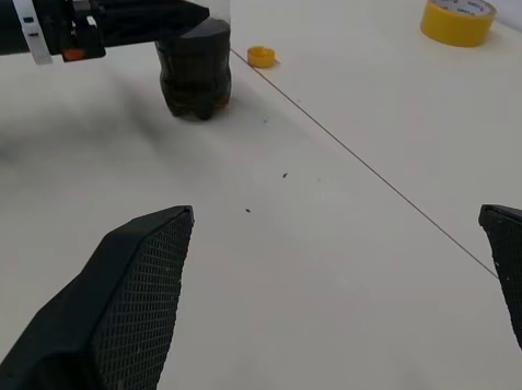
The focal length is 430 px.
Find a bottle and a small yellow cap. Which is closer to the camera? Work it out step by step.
Bottle: at (193, 47), depth: about 33.6 cm
Small yellow cap: at (262, 56), depth: about 46.0 cm
Compare the depths: 33.6 < 46.0
Closer to the camera: bottle
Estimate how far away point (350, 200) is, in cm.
32.4
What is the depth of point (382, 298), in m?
0.26
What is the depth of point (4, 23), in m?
0.26
